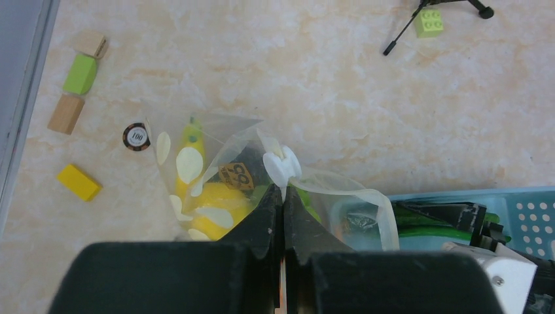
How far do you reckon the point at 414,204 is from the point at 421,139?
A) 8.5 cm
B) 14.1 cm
B) 14.1 cm
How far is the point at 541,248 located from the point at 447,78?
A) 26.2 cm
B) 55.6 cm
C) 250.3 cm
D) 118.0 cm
A) 26.2 cm
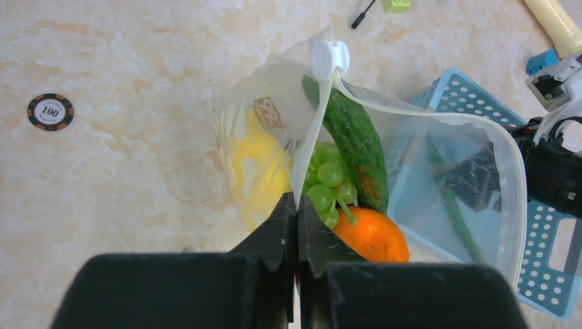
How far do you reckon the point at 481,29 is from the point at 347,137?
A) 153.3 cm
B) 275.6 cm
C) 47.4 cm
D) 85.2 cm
C) 47.4 cm
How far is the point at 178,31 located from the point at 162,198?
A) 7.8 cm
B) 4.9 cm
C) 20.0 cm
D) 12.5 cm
C) 20.0 cm
